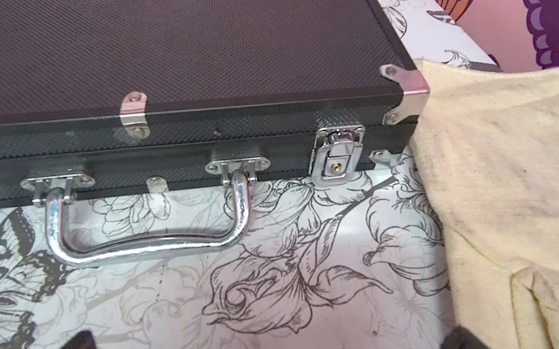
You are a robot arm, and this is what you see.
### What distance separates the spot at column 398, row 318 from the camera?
176 mm

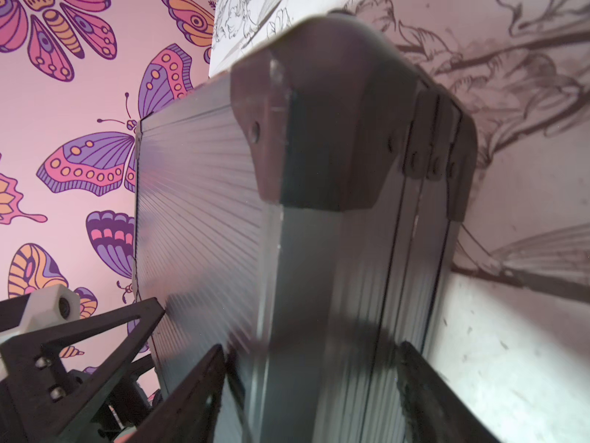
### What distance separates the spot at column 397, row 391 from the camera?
103 mm

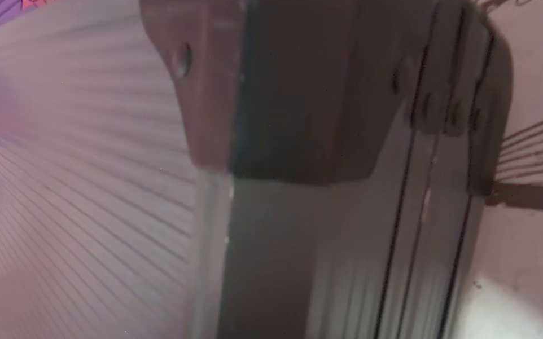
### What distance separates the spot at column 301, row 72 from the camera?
59 mm

